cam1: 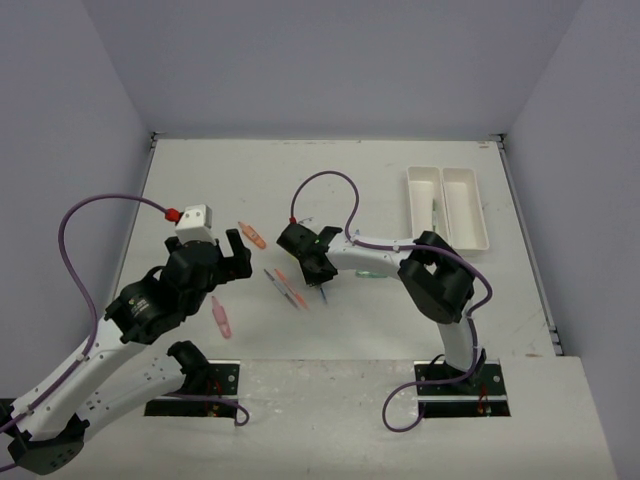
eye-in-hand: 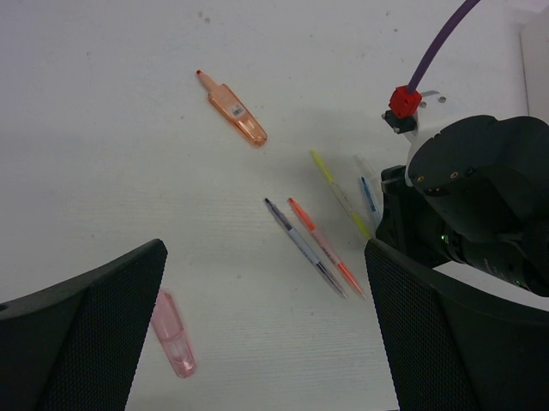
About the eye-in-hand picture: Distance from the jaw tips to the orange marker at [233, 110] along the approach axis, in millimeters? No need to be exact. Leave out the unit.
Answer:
254
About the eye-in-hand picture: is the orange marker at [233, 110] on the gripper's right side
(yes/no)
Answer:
No
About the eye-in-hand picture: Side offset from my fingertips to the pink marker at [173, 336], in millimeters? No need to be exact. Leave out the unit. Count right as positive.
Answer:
-97
